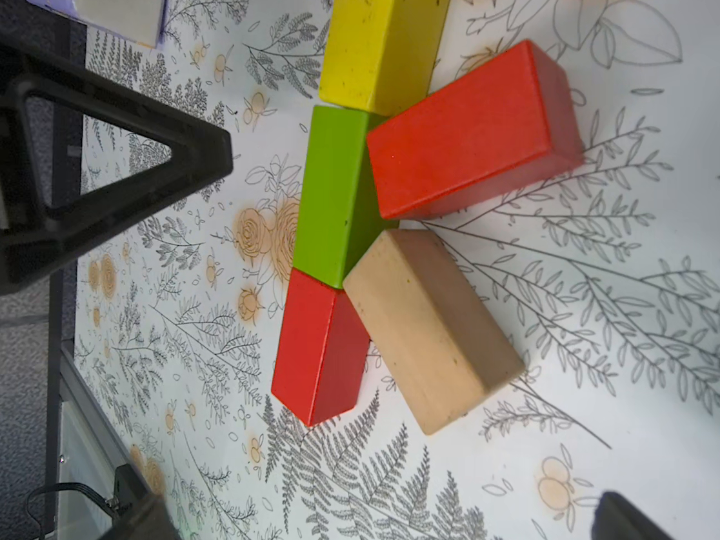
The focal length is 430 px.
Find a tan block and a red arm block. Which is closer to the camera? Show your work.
Tan block: at (450, 357), depth ≈ 13.3 cm
Red arm block: at (325, 340), depth ≈ 17.1 cm
Comparison: 13.3 < 17.1
Closer: tan block
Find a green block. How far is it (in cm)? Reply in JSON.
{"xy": [342, 225], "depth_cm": 16.1}
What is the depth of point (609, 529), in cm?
8.8
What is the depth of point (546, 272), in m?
0.142
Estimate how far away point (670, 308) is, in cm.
12.0
